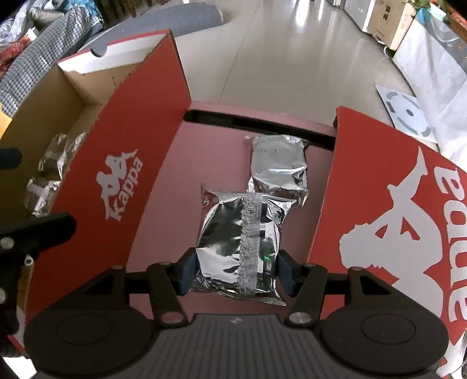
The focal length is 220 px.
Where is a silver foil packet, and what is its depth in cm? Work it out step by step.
Position in the image: (279, 167)
Edge pixels: (250, 165), (306, 172)
Apparent span = √((306 - 250)² + (172 - 165)²) = 56 px
Actual span ≈ 5.4 cm
Distance from the camera = focal length × actual span / apparent span = 220 × 5.4 / 56 = 21.2 cm
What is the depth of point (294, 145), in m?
0.214
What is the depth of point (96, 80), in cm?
25.0
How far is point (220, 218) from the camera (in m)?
0.139
